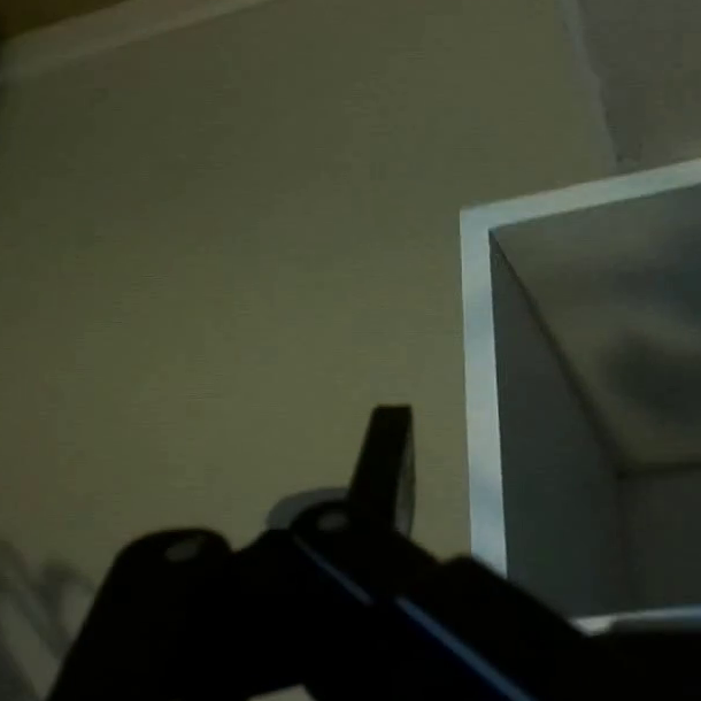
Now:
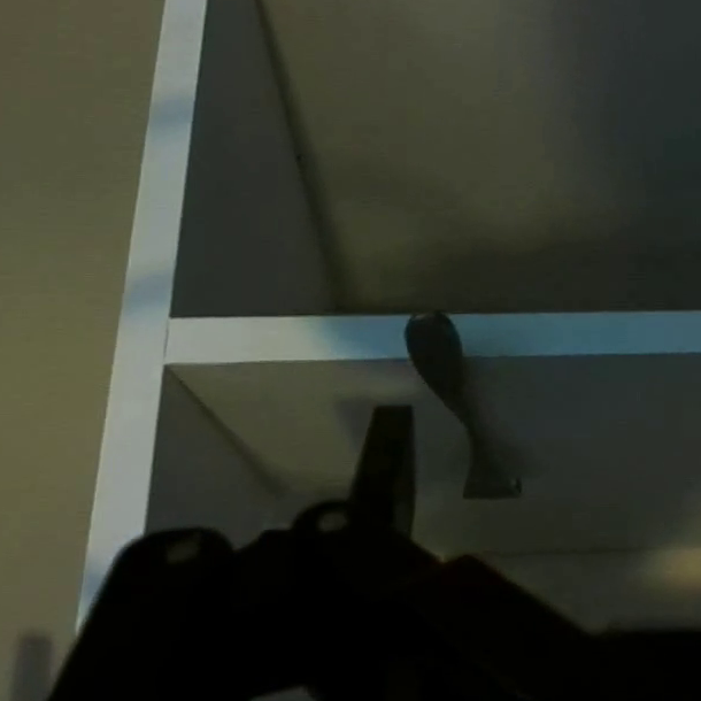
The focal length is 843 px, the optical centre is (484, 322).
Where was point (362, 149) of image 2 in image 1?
[622, 361]
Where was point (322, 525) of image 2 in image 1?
on the gripper
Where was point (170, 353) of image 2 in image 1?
hidden
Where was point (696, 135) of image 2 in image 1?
out of view
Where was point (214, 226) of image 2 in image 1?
[525, 516]
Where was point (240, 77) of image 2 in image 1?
[521, 367]
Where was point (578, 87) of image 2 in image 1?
out of view
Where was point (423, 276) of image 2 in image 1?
[693, 438]
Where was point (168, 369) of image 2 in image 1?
hidden
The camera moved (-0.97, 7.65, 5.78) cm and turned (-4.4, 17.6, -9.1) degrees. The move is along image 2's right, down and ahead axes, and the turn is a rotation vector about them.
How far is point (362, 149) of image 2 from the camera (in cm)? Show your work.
Match in image 1: (622, 361)
Lens distortion: small
Corrected for the turn = (622, 361) rotated by (4.4, -17.6, 9.1) degrees = (359, 297)
Shift in y = 297 − 149 = 148 px
Pixels from centre = 297 − 322 = -25 px
Depth = (focal length × move down − pixels from centre × move ahead) / shift = (843 × 7.65 − (-25) × 5.78) / 148 = (6448.95 − (-144.5)) / 148 = 6593.45 / 148 = 44.6 cm
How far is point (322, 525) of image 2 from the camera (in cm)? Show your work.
Match in image 1: it moves with the camera, so can't triangulate
Depth by eye ≈ 11.3 cm
